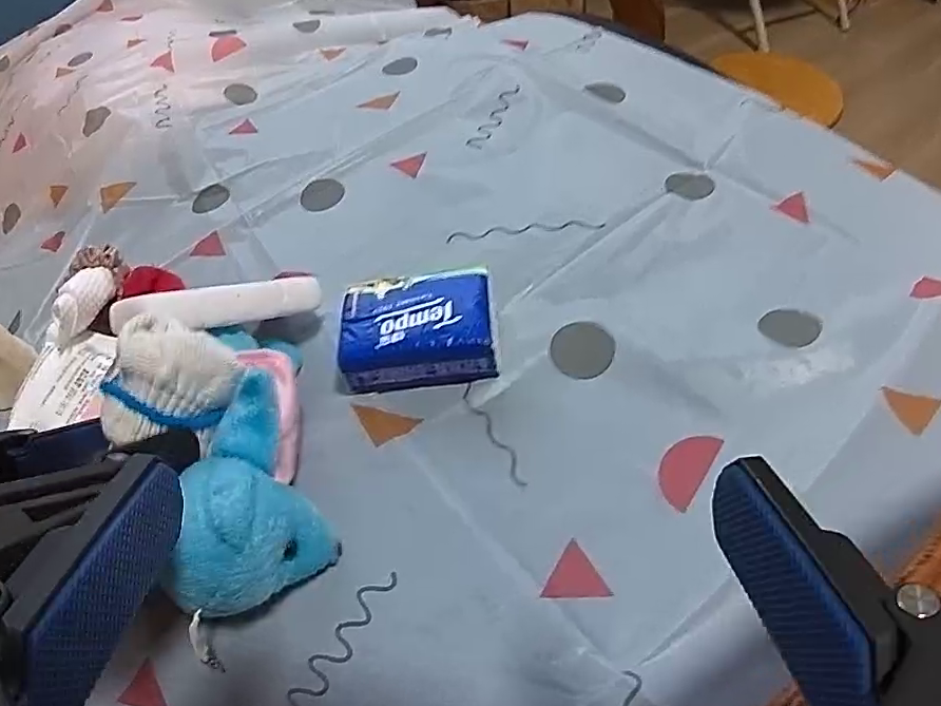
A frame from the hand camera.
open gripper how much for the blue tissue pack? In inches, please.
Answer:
Best guess: 2.8in.
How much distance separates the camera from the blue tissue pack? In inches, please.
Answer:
11.6in, roughly.
